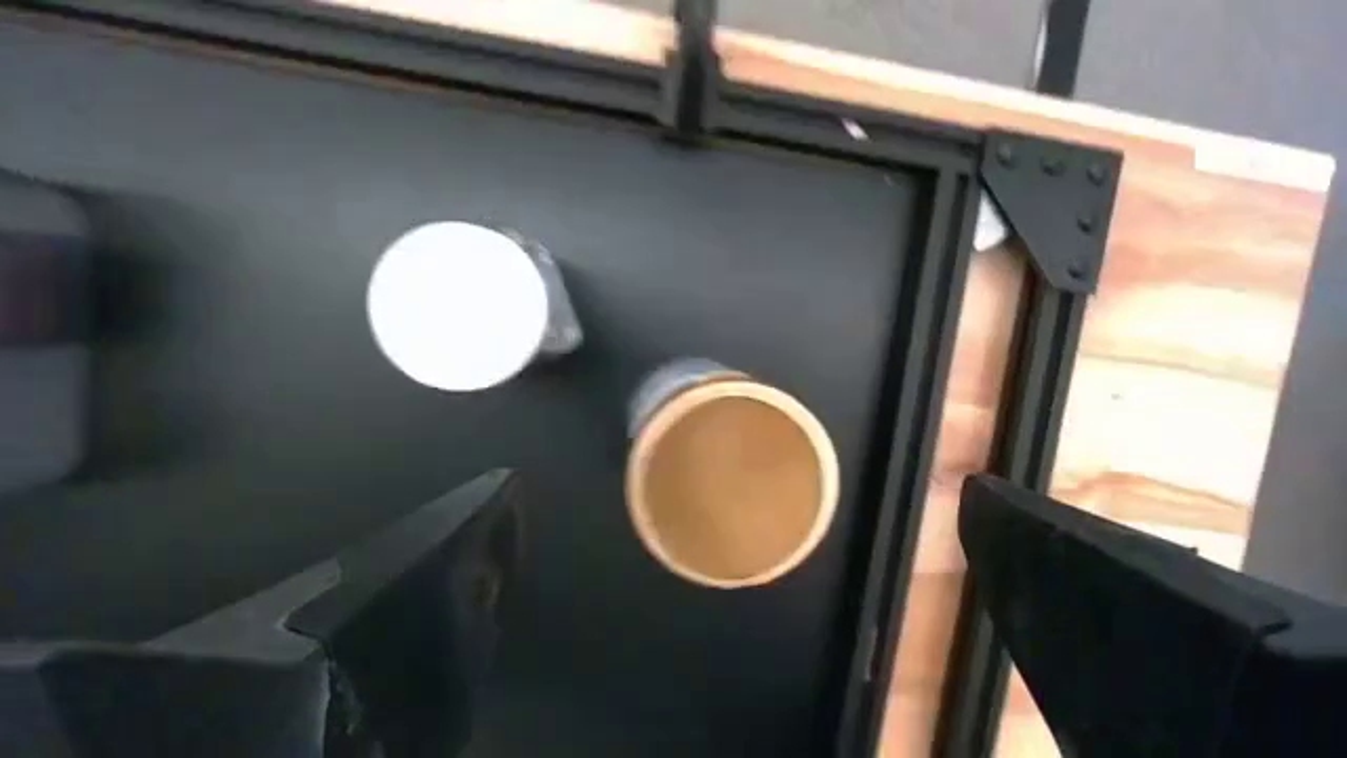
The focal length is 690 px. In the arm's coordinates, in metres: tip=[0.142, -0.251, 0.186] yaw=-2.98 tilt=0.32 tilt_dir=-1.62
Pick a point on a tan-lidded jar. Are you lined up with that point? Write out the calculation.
Tan-lidded jar: pixel (729, 483)
Spot straight below the gripper: (696, 440)
Error right in the picture ≈ 0.009 m
Error up in the picture ≈ -0.012 m
Picture right, in the arm's axes = (cos(yaw), sin(yaw)) = (cos(-2.98), sin(-2.98)) = (-0.987, -0.161)
Picture up, in the arm's axes = (-sin(yaw), cos(yaw)) = (0.161, -0.987)
Move = error right × picture right + error up × picture up = 0.009 × (-0.987, -0.161) + (-0.012) × (0.161, -0.987) = (-0.011, 0.010) m
New position = tip + move = (0.142, -0.251) + (-0.011, 0.010) = (0.131, -0.241) m
Length of the move = √((-0.011)² + 0.010²) = 0.015 m
Lined up (within 0.02 m)? 0.015 < 0.02, so yes
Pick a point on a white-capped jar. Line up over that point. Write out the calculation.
White-capped jar: pixel (459, 310)
Spot straight below the gripper: (696, 440)
Error right in the picture ≈ -0.065 m
Error up in the picture ≈ 0.036 m
Picture right, in the arm's axes = (cos(yaw), sin(yaw)) = (cos(-2.98), sin(-2.98)) = (-0.987, -0.161)
Picture up, in the arm's axes = (-sin(yaw), cos(yaw)) = (0.161, -0.987)
Move = error right × picture right + error up × picture up = -0.065 × (-0.987, -0.161) + 0.036 × (0.161, -0.987) = (0.070, -0.025) m
New position = tip + move = (0.142, -0.251) + (0.070, -0.025) = (0.212, -0.276) m
Length of the move = √(0.070² + (-0.025)²) = 0.074 m
Lined up before the move (within 0.02 m)? 0.074 ≥ 0.02, so no
